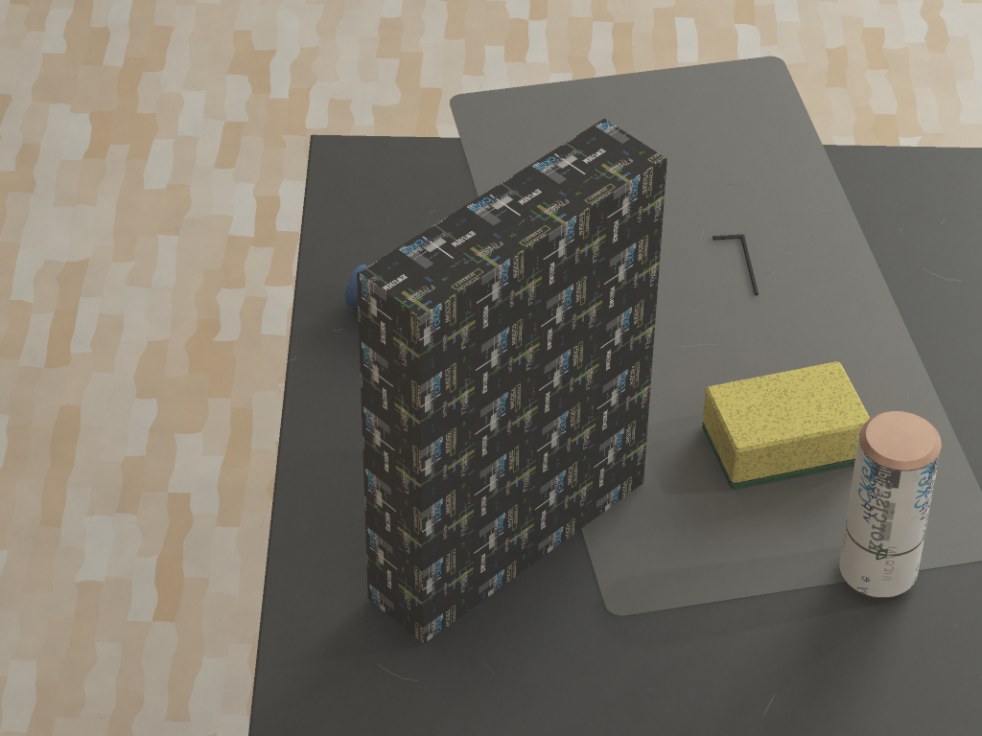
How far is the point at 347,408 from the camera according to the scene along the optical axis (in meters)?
1.932

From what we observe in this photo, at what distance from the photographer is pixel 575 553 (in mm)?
1835

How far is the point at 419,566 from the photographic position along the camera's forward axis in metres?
1.724

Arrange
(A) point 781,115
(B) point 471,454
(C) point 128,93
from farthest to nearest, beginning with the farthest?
(C) point 128,93 > (A) point 781,115 > (B) point 471,454

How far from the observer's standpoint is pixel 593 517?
1.853 m

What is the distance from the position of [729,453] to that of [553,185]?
30.3 cm

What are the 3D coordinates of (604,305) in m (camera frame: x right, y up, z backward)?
(0.073, 0.040, -1.712)

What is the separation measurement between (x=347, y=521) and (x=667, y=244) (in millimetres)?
372

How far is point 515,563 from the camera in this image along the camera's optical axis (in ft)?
5.930

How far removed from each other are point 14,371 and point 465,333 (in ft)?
4.735

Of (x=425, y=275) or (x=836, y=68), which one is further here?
(x=836, y=68)

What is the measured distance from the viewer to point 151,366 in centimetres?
296.8

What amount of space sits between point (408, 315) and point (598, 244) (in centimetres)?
15.6

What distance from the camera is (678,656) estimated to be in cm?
177.1

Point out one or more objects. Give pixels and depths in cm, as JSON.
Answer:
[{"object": "sponge", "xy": [783, 425], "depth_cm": 186.7}, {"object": "hex key", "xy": [746, 256], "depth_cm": 204.8}]

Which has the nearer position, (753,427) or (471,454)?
(471,454)

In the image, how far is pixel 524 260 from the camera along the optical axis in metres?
1.614

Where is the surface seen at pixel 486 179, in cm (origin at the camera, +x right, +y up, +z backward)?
(-0.3, 14.9, -211.4)
